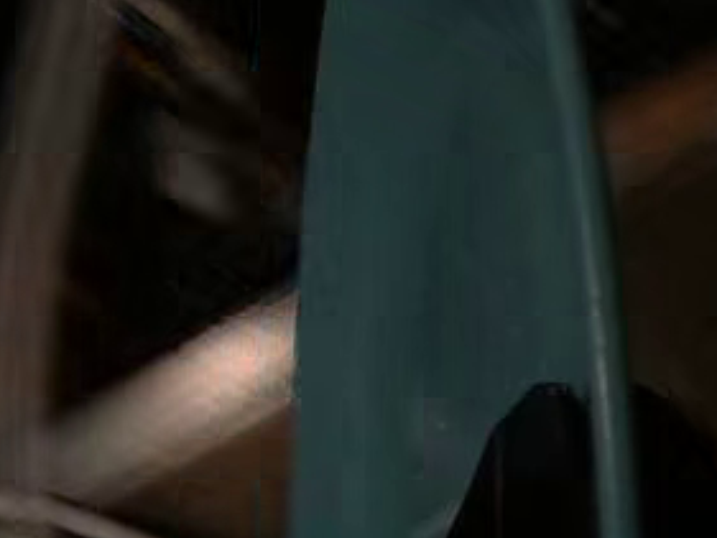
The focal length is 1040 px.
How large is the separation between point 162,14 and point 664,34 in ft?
0.67

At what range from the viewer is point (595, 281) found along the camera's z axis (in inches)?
2.71

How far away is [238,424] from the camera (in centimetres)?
44.1

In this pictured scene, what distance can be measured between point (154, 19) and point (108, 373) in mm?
155

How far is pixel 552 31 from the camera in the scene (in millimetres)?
73

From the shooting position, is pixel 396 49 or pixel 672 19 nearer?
pixel 396 49

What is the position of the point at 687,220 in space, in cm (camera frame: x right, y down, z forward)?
(13.3, -2.0, 40.2)

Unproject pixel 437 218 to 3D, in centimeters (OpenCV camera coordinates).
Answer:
(1.3, -0.8, 16.5)

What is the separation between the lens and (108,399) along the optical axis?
459 millimetres

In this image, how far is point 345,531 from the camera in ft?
0.69

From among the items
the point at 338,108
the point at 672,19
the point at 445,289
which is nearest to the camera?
the point at 445,289

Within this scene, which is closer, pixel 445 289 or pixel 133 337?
pixel 445 289

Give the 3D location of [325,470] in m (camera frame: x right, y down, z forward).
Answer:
(-0.006, 0.042, 0.220)

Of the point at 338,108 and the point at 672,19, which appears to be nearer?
the point at 338,108

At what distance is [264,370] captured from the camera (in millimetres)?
434

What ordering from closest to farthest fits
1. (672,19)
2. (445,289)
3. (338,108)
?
(445,289), (338,108), (672,19)

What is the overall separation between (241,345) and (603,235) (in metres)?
0.38

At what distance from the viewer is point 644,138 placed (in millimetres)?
392

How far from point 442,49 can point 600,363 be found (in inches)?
3.68

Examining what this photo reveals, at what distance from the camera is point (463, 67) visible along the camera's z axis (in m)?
0.15

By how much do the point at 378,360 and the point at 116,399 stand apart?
0.922 ft

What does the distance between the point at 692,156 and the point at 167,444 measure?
246 millimetres

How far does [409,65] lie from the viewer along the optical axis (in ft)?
0.55
